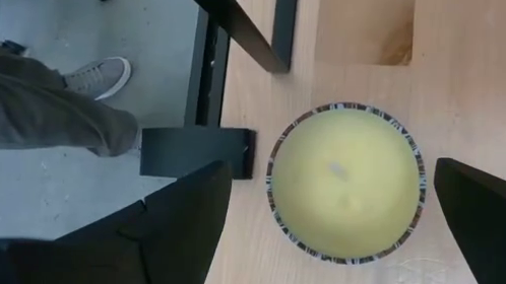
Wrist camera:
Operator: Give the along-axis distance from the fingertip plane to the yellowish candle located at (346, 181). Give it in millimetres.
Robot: 11
